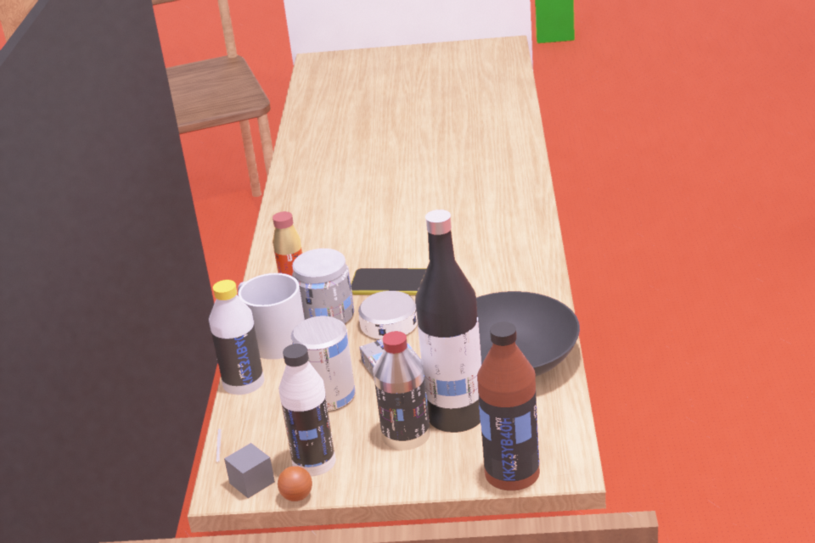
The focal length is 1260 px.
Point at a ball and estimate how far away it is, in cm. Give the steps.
Position in the image: (295, 484)
Opposite edges: (295, 466), (295, 501)
Span in pixels = 501 - 466 = 35 px
Physical span ~ 4.2 cm
Distance = focal length * physical span / span in pixels = 1260 * 4.2 / 35 = 151.2 cm
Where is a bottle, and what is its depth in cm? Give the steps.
Position in the image: (508, 413)
Opposite edges: (480, 407), (536, 404)
Span in pixels = sqrt((536 - 480)**2 + (407 - 404)**2) = 56 px
Physical span ~ 6.5 cm
Distance = focal length * physical span / span in pixels = 1260 * 6.5 / 56 = 146.2 cm
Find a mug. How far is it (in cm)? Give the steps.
Position in the image: (273, 316)
Opposite edges: (254, 322), (301, 305)
Span in pixels = sqrt((301 - 254)**2 + (322 - 305)**2) = 50 px
Physical span ~ 7.1 cm
Distance = focal length * physical span / span in pixels = 1260 * 7.1 / 50 = 178.9 cm
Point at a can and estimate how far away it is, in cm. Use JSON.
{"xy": [387, 314], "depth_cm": 182.0}
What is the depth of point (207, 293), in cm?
310.8
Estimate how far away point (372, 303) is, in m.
1.85
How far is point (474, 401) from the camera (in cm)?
162.0
